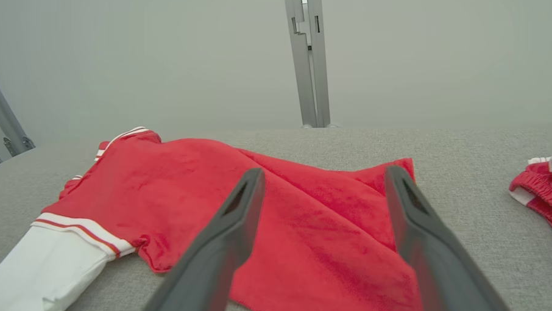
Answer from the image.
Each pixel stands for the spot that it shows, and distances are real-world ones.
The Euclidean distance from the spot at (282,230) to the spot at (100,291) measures 15 centimeters.
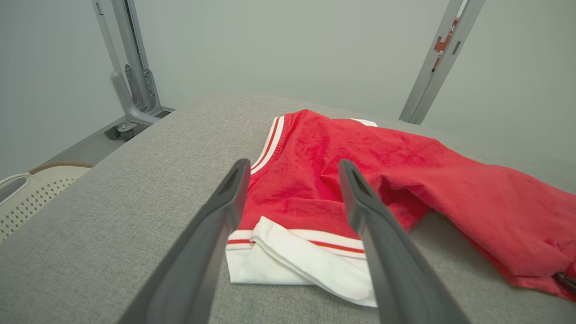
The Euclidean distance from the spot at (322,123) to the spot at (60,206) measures 31 centimeters.
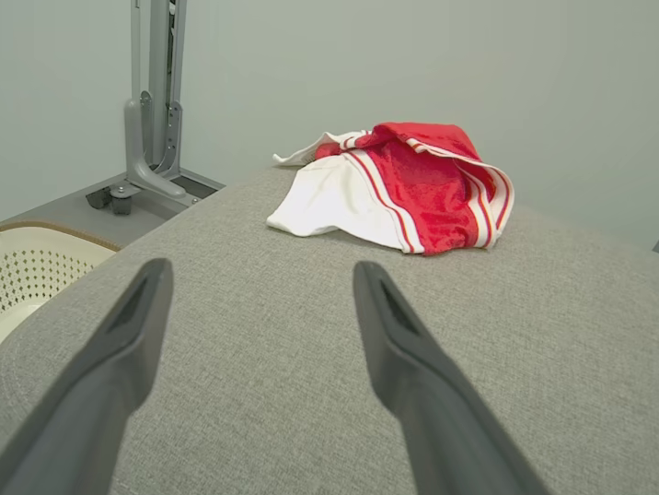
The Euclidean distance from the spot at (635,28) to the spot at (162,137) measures 90 centimeters.
